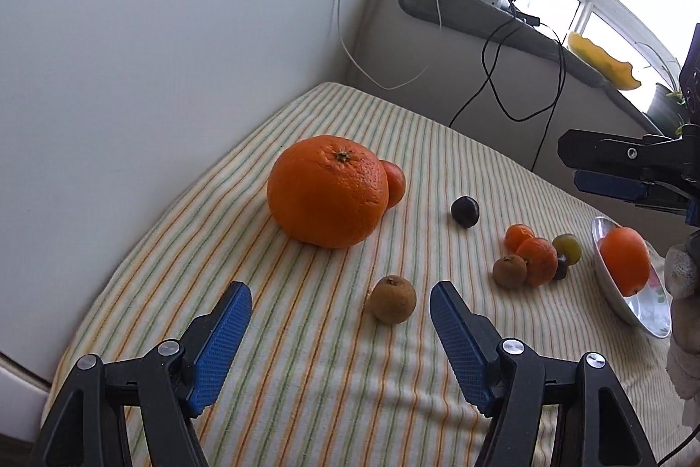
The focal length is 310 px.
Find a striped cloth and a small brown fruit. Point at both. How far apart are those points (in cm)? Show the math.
Striped cloth: at (327, 397), depth ≈ 12.0 cm
Small brown fruit: at (392, 299), depth ≈ 15.0 cm
Gap in the image plane ≈ 5.1 cm
Depth gap = 15.0 − 12.0 = 3.0 cm
Straight-line distance = √(gap in the image plane² + depth gap²) = √(5.1² + 3.0²) = 5.9 cm
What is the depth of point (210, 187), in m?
0.20
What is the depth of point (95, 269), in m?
0.12
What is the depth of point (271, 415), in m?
0.11
